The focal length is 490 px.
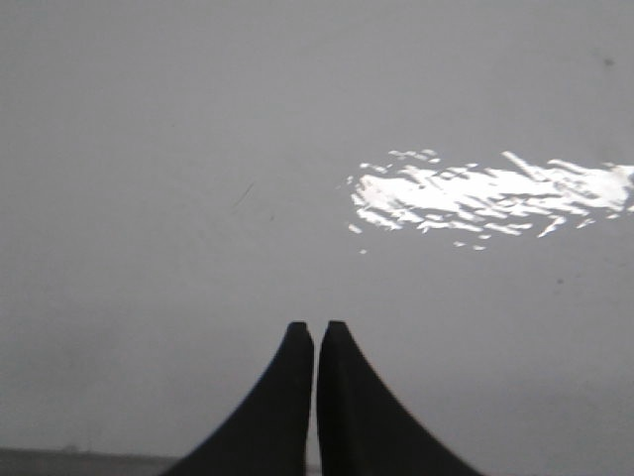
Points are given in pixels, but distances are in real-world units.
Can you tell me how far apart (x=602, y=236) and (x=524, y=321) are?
0.198ft

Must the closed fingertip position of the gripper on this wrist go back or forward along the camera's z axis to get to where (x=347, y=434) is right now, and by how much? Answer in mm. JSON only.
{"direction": "back", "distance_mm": 46}

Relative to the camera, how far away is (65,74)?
0.287 metres

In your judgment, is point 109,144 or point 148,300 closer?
point 148,300

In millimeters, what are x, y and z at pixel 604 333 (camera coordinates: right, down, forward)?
(130, 52, 223)

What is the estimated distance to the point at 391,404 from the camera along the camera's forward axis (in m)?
0.080

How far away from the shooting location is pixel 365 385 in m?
0.085

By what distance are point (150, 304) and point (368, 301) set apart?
0.104m

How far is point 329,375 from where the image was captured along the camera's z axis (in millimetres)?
90

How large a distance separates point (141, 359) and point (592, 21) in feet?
1.022

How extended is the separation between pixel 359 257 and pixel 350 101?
0.092 meters

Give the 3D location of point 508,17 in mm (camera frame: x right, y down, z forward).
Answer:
(115, -120, 295)

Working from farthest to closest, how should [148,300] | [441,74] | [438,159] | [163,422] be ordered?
[441,74], [438,159], [148,300], [163,422]

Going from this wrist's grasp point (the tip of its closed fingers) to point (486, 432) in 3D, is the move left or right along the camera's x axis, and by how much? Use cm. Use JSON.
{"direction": "right", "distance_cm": 7.2}

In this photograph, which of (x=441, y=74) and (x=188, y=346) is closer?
(x=188, y=346)

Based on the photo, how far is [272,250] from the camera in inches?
9.59

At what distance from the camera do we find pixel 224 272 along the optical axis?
24.0 centimetres

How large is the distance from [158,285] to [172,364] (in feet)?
0.126

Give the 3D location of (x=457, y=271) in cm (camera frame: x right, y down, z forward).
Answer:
(6.7, 2.6, 23.6)

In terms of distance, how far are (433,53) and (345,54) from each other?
0.168 ft

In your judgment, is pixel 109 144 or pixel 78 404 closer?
pixel 78 404

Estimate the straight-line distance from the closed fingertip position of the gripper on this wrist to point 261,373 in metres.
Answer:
0.115

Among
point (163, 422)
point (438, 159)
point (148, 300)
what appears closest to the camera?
point (163, 422)

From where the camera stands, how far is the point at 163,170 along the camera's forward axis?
0.858ft

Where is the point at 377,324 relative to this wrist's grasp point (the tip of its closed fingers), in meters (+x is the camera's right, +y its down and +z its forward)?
(0.029, 0.017, 0.112)

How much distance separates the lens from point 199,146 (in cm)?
26.7

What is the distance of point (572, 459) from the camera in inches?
8.06
